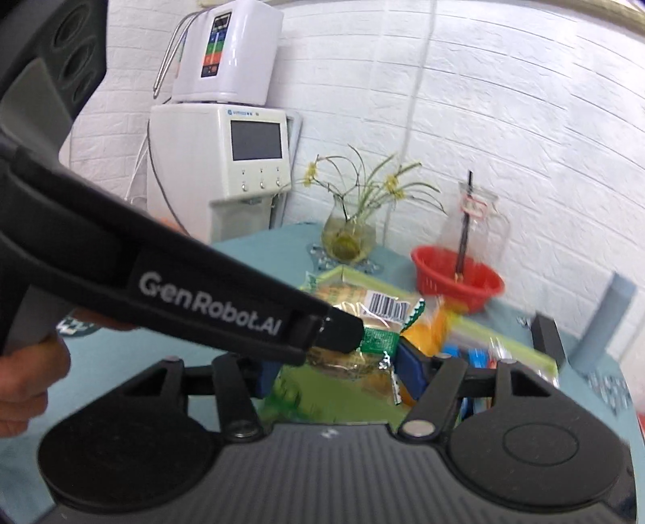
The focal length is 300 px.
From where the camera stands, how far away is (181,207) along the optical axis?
0.719 meters

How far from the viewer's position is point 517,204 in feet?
1.671

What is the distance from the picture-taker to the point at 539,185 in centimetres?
47.2

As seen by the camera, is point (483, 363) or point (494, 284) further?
point (494, 284)

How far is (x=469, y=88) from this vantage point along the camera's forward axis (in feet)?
1.608

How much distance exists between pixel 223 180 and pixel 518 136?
622mm

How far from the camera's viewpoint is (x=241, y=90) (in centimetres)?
59.8

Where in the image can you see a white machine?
[226,161]

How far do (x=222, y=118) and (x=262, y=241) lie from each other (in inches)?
11.34

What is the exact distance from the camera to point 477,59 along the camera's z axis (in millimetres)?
456

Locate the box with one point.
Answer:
(519, 342)

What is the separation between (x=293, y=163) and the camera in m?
0.774

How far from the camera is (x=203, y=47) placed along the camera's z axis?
1.845ft

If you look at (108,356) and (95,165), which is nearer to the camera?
(108,356)

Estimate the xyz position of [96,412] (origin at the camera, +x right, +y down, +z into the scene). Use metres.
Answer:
(-0.055, 0.034, 0.047)

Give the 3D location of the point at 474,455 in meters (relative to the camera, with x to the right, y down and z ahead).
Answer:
(0.027, 0.036, 0.044)

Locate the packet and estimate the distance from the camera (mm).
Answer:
[374, 302], 132 mm

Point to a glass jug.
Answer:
(475, 225)

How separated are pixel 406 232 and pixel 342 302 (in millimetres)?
565

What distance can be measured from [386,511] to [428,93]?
0.679 m
